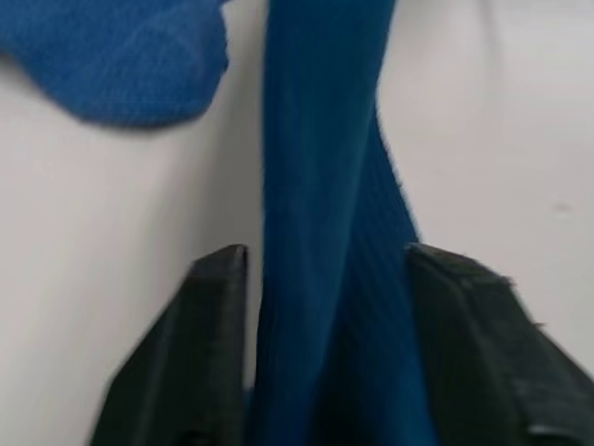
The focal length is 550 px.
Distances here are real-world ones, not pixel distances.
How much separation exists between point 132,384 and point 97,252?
0.12 m

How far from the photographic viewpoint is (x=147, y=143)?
0.20 meters

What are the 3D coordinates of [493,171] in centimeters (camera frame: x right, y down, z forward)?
(7.4, -2.0, 20.8)

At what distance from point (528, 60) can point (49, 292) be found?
0.733 ft

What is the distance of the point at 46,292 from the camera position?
0.16m

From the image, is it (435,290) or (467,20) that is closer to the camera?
(435,290)

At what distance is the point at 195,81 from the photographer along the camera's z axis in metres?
0.20

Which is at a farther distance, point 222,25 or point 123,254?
point 222,25

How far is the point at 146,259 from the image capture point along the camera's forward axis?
173mm

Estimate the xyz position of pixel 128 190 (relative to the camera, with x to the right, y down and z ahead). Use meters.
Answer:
(-0.059, -0.011, 0.189)

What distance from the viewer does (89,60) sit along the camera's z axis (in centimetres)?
20.5

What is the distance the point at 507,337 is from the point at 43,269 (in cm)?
14.4

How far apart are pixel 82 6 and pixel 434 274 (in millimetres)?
193

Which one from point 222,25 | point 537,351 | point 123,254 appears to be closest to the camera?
point 537,351

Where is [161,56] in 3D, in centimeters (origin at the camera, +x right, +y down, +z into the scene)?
(-5.0, -6.1, 19.6)

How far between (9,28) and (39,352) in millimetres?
130

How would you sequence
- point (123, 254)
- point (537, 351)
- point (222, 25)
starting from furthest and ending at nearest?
point (222, 25) > point (123, 254) > point (537, 351)

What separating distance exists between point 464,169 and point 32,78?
0.551 ft

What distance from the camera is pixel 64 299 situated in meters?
0.16

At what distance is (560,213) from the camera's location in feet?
0.65

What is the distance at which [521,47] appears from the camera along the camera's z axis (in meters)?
0.26

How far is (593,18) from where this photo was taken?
27.5 cm

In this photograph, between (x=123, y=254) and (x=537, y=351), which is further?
(x=123, y=254)
